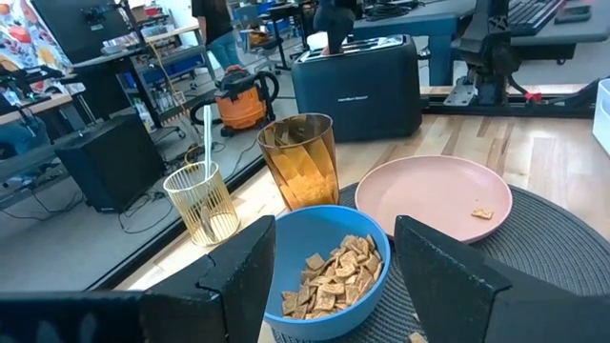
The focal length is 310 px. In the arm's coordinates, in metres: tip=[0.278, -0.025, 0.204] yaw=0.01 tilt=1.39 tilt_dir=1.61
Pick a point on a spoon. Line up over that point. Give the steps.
Spoon: pixel (207, 143)
Spot straight below the gripper: below the picture
Error right in the picture ≈ -0.181 m
Error up in the picture ≈ 0.340 m
Picture right, in the arm's axes = (cos(yaw), sin(yaw)) = (cos(0.01), sin(0.01)) = (1.000, 0.010)
Picture up, in the arm's axes = (-sin(yaw), cos(yaw)) = (-0.010, 1.000)
Move = error right × picture right + error up × picture up = -0.181 × (1.000, 0.010) + 0.340 × (-0.010, 1.000) = (-0.184, 0.338) m
Goal = tip + move = (0.278, -0.025) + (-0.184, 0.338) = (0.094, 0.313) m
Distance to move = √((-0.184)² + 0.338²) = 0.385 m
Lined up already (within 0.02 m)? 0.385 ≥ 0.02, so no
